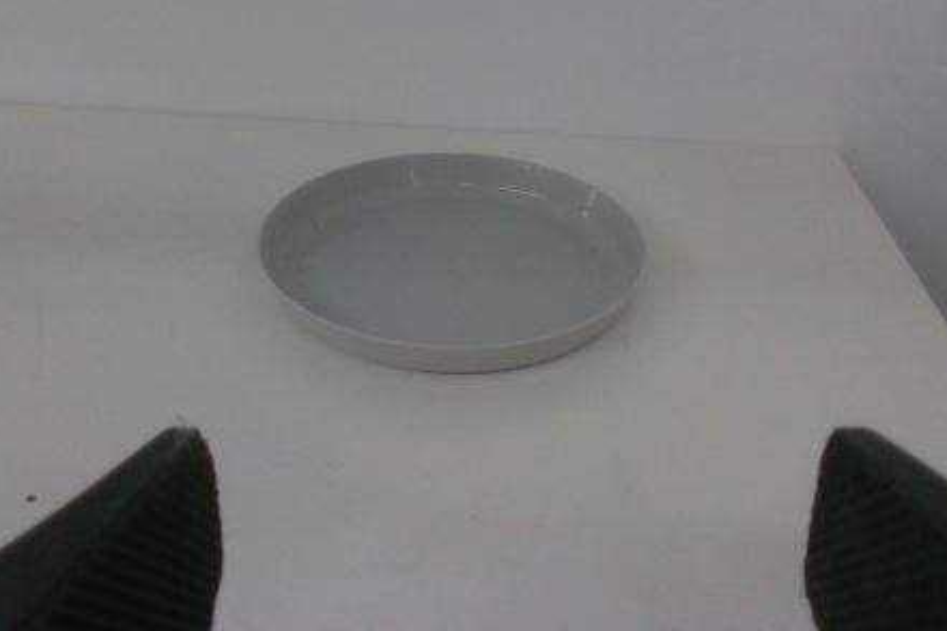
The grey bowl at <453, 257> lies ahead of the gripper tips, along the gripper axis, by 35.0 cm.
In the left-right direction, the grey bowl at <453, 257> is displaced from the claw by 1.2 cm to the left.
